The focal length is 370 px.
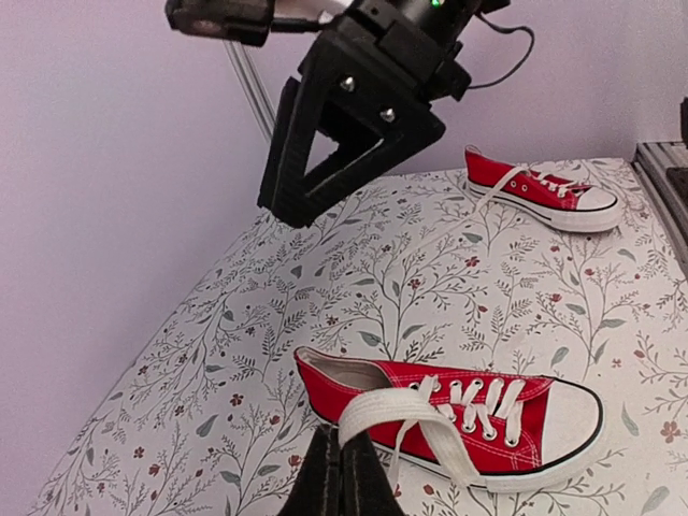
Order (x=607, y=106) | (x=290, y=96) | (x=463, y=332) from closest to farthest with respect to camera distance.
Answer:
(x=290, y=96), (x=463, y=332), (x=607, y=106)

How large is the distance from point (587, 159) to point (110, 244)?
767 mm

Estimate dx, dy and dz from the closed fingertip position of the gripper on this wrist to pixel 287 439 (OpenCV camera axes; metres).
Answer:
(-0.050, 0.121, 0.216)

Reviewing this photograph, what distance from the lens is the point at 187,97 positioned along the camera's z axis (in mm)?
583

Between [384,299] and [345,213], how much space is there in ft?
0.789

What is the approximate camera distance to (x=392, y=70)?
136 mm

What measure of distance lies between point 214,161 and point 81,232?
11.67 inches

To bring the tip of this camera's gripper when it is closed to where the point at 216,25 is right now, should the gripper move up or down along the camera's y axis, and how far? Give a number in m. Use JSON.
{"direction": "up", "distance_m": 0.166}

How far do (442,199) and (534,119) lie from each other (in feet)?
0.788

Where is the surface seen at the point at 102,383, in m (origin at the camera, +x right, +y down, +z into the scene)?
(-0.346, 0.189, 0.434)

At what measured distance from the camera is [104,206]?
1.494ft

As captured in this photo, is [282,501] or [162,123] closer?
[282,501]

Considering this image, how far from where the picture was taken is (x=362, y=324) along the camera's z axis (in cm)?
40.1

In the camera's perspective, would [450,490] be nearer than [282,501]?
Yes

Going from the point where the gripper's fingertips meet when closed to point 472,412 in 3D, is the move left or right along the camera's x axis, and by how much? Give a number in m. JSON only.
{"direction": "right", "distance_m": 0.091}

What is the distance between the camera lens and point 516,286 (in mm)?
364

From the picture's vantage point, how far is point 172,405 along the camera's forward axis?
0.386m

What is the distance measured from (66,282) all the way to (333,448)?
0.487m

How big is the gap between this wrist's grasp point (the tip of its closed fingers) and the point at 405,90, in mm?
129

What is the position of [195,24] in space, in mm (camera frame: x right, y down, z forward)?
(-74, -116, 151)

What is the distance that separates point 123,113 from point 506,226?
586 mm

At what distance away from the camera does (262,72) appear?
2.307 feet

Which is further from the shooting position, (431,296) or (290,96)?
(431,296)

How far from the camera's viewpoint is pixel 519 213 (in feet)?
1.515

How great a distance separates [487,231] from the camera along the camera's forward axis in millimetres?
456

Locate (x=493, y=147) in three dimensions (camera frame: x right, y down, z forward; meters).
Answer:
(0.287, -0.197, 0.627)

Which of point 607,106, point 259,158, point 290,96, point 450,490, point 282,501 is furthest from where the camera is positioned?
point 259,158
